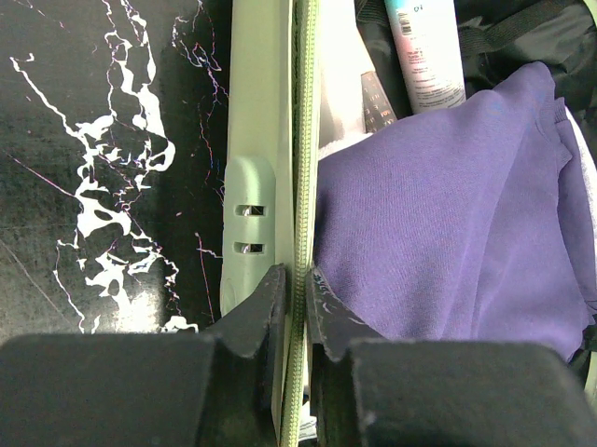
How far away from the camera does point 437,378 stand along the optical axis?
0.031 m

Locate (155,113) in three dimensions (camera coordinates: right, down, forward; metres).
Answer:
(-0.089, -0.070, 0.222)

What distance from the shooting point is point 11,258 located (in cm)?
18.6

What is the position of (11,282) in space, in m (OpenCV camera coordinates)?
(-0.150, 0.029, 0.187)

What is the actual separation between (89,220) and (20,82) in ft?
0.254

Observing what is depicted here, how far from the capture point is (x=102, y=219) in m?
0.209

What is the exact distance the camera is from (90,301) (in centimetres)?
20.7

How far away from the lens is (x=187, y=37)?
0.231 meters

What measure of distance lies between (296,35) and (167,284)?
0.165 m

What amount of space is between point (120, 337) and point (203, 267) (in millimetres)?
216

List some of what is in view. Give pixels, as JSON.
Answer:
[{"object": "white bottle", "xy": [424, 51]}]

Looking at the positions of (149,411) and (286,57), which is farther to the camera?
(286,57)

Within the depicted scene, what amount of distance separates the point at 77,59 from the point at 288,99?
0.139 metres

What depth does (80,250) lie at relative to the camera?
203 millimetres

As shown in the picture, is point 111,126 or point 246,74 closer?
point 246,74

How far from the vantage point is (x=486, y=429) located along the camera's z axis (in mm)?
29

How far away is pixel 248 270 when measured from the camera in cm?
16.5

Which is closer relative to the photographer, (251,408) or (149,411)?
(149,411)
